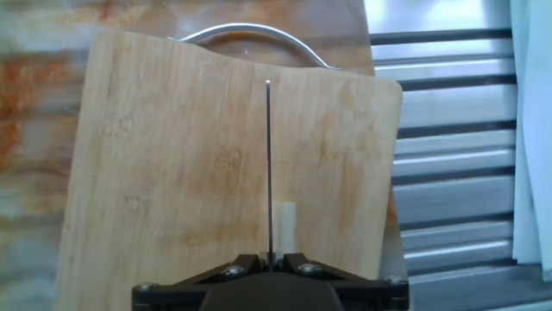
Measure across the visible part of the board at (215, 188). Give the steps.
True size ≈ 23.4 cm
Endpoints: (72, 168), (385, 213)
Apparent size = √((385 - 72)² + (213 - 168)²) = 316 px
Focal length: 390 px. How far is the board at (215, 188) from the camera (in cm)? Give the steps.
Distance = focal length · true size / apparent size = 390 · 23.4 / 316 = 28.9 cm
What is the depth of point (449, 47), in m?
0.330
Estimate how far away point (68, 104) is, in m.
0.293
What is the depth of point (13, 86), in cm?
28.9
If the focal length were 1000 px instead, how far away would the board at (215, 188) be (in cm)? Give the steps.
Distance = focal length · true size / apparent size = 1000 · 23.4 / 316 = 74.1 cm
